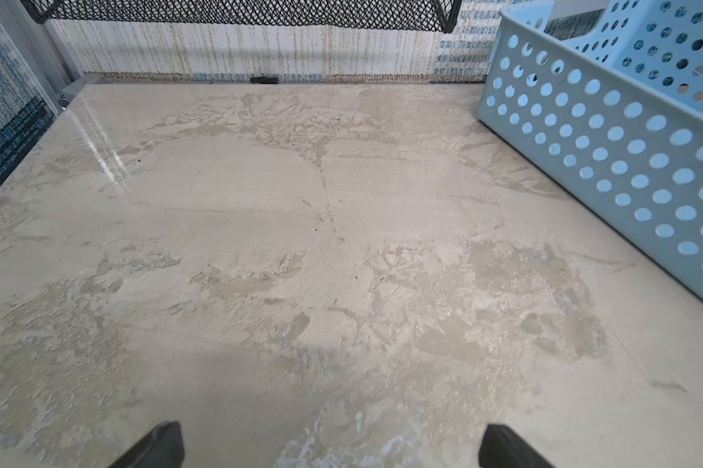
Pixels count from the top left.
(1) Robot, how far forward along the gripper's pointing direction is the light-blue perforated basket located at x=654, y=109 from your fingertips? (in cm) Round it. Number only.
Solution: 15
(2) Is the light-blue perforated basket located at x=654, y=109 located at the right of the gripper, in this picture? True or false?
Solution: true
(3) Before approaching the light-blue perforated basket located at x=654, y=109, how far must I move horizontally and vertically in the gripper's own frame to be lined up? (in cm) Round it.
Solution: 19 right; 8 up
